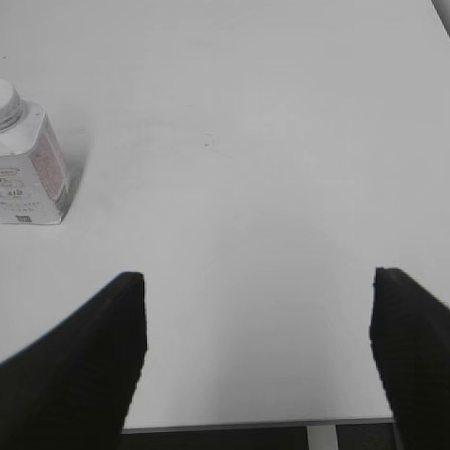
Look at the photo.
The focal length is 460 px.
The side-to-side move that centers the gripper on the bottle at (13, 157) is 175 millimetres left.
The bottle at (13, 157) lies ahead of the gripper tips, along the gripper axis, by 224 millimetres.
